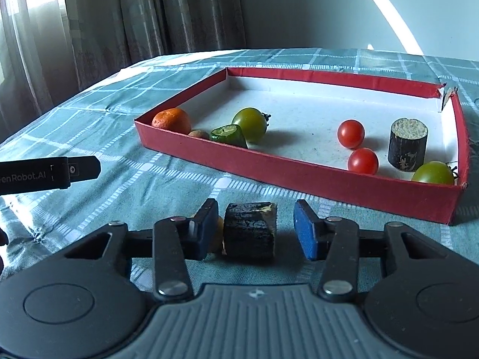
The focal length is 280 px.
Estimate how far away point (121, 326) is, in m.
0.041
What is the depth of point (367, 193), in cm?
17.7
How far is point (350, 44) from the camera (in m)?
1.073
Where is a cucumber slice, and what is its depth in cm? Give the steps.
Pixel: (228, 135)
Edges: (212, 130), (244, 137)
Size in the image = √((244 − 212)² + (137 − 130)²) = 33 px
True size ≈ 3.1 cm
Depth = focal length × true size / size in the image = 280 × 3.1 / 33 = 26.3 cm
